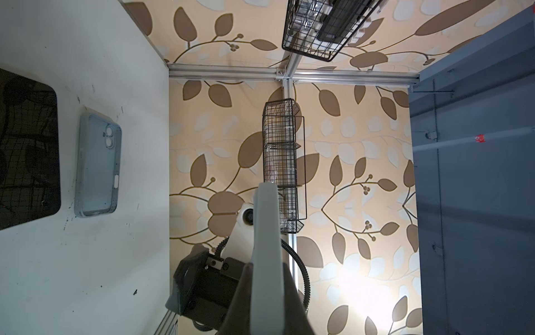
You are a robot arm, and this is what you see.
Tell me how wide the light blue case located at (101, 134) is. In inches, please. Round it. about 3 in
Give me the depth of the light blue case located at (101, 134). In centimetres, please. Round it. about 31 cm
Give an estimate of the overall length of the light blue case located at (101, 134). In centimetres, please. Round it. about 16 cm
